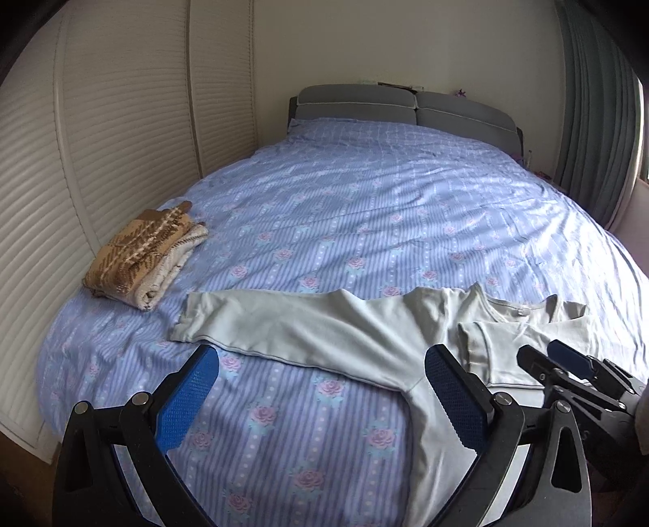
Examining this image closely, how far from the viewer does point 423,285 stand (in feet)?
1.01

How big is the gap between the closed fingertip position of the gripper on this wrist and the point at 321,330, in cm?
13.1

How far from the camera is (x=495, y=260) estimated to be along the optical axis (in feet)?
1.09

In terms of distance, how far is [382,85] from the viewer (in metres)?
1.46

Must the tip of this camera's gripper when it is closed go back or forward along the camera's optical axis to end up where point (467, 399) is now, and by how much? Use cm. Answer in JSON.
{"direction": "back", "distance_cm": 6.2}

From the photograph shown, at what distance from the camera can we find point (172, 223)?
0.36 meters

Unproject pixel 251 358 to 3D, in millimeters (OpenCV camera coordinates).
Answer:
(-71, 85, 236)

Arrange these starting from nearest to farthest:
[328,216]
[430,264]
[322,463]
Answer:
[322,463] < [430,264] < [328,216]

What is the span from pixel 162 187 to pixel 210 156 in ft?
1.62

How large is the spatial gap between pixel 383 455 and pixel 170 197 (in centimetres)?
150.7

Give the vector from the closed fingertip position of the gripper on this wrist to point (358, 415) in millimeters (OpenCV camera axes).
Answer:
(33, 88, 62)

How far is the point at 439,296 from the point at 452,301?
25 millimetres

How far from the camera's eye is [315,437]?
177 millimetres

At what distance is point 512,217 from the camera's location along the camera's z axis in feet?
1.46

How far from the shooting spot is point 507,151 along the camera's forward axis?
130.9 centimetres

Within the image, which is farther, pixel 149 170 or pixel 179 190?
pixel 179 190

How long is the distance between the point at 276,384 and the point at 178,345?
130mm

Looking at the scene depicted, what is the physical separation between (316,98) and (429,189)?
60.74 inches

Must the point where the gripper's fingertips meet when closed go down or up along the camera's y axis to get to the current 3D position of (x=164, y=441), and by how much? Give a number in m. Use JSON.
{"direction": "down", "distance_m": 0.021}

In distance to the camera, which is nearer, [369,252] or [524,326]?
[524,326]

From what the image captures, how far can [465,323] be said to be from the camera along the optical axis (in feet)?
0.81

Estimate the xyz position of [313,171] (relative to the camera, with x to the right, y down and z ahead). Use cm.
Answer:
(-2.2, -28.9, 65.3)

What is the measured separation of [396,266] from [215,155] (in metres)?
1.70

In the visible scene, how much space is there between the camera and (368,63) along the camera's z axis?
1464 millimetres

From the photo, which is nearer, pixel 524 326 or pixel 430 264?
pixel 524 326

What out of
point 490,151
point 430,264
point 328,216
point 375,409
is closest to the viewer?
point 375,409

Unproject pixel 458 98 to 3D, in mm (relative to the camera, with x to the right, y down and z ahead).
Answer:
(1063, -1370, 1349)
